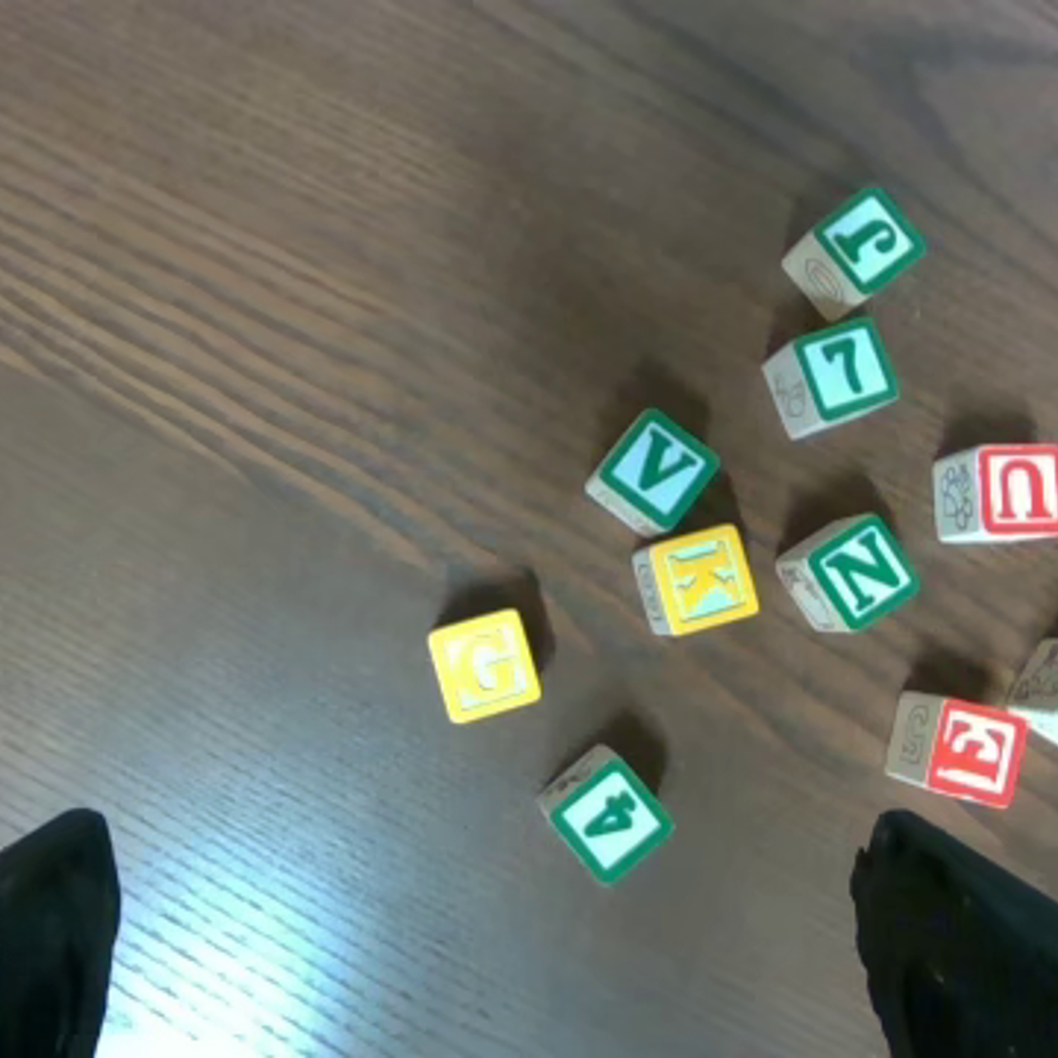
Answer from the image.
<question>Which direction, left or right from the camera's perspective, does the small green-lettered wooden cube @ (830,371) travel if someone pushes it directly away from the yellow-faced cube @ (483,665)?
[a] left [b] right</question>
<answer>b</answer>
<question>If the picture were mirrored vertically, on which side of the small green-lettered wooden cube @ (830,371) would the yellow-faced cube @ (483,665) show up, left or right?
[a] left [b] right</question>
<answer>a</answer>
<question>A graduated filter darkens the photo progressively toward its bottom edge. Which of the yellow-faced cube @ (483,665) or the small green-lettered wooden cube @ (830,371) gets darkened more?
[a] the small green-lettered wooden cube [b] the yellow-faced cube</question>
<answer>b</answer>
